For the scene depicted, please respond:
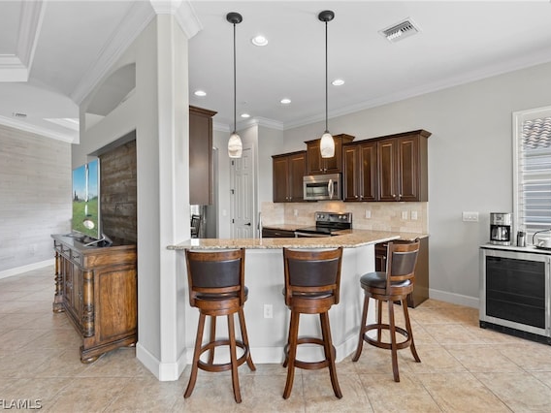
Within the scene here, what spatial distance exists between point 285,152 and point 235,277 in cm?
447

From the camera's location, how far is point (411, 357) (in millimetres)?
2655

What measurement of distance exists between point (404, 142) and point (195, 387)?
3.76 meters

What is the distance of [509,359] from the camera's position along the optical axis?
8.52 feet

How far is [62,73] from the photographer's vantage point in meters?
3.76

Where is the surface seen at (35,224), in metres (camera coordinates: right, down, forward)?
(-4.87, 0.36, 6.31)

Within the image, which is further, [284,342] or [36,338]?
[36,338]

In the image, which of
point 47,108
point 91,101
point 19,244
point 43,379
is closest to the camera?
point 43,379

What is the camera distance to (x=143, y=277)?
266cm

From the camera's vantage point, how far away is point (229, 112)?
5.48 m

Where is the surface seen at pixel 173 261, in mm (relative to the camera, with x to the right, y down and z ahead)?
(-807, 433, 2426)

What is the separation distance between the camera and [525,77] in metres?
3.45

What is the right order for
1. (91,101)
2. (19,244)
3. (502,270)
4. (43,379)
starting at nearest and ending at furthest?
1. (43,379)
2. (502,270)
3. (91,101)
4. (19,244)

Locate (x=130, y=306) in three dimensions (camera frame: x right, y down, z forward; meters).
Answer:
(-1.34, 0.93, 2.85)

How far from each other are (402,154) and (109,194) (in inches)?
155

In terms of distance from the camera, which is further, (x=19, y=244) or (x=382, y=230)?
(x=19, y=244)

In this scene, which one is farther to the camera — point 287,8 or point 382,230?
point 382,230

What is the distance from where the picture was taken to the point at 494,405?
201 centimetres

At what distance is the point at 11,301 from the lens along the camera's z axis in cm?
436

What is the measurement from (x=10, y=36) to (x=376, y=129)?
4.64m

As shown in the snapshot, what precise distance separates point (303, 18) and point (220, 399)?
317 centimetres

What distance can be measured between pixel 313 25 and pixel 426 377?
3.18 m

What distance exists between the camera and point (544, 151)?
336 cm
